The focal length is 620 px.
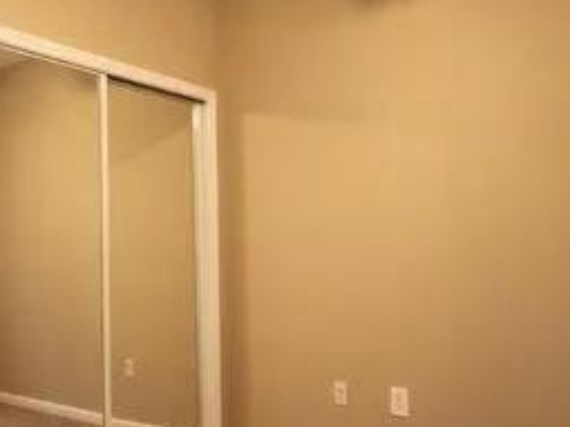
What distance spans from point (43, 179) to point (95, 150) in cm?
56

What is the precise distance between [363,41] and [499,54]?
2.19 feet

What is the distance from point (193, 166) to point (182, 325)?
0.91 metres

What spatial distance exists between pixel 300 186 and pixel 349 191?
291mm

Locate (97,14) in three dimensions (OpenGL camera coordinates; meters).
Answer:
(-0.90, 0.94, -2.93)

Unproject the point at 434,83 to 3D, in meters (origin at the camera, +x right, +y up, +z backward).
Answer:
(0.67, 0.58, -2.92)

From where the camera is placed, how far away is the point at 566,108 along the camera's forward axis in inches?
103

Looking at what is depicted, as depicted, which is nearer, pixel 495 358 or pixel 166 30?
pixel 495 358

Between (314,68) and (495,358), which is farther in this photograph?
(314,68)

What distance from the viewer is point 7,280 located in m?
3.35

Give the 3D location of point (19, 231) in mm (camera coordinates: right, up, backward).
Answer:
(-1517, -103, -3406)

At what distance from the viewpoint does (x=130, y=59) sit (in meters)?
3.08

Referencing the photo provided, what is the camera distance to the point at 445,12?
291 centimetres

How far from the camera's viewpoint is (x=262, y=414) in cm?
335

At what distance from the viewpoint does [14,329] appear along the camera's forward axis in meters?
3.38

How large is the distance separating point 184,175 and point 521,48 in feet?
5.97

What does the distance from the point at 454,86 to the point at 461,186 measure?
451 mm

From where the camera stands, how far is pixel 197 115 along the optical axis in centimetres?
354

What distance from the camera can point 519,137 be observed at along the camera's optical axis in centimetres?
271

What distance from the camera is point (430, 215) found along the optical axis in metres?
2.90
